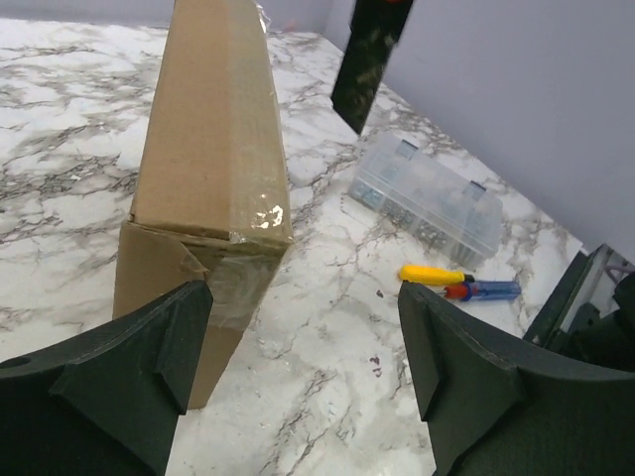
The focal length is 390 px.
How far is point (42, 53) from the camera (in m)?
0.472
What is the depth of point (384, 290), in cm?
41.9
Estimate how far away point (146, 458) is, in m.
0.096
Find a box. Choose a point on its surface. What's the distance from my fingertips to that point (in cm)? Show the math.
Where the fingertips would meet: at (303, 292), depth ≈ 14.9 cm
Box: at (210, 220), depth ≈ 14.7 cm
Forward = object depth - fingertip depth = 14.7 - 14.9 = -0.2 cm
Right of the fingertips ≈ -3.5 cm
Down from the fingertips ≈ -2.7 cm
Distance = sqrt(forward^2 + right^2 + down^2) = sqrt((-0.2)^2 + (-3.5)^2 + (-2.7)^2) = 4.4 cm
